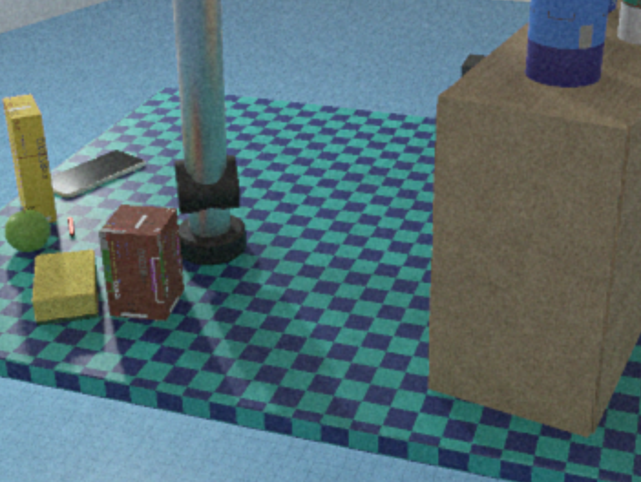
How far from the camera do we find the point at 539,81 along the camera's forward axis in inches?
39.58

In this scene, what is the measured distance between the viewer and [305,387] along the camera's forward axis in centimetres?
116.0

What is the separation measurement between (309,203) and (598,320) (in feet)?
2.080

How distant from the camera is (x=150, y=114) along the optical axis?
73.81 inches

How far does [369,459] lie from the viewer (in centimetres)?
239.9

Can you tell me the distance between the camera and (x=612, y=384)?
3.682ft

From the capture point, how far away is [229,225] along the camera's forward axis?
1.410 metres

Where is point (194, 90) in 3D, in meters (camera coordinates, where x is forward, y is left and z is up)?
(1.246, 0.153, 0.183)

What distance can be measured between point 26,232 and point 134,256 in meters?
0.241

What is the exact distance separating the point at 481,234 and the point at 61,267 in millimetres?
581

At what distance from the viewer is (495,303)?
1055mm

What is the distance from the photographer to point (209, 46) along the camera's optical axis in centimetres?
120.5

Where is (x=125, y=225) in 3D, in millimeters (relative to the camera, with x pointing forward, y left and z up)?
(1249, 236, 19)

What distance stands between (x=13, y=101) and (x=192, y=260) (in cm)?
36.0

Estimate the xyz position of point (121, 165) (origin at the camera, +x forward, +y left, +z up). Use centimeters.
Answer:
(166.5, 32.1, 12.3)

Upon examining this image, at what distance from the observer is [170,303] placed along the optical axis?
50.96 inches
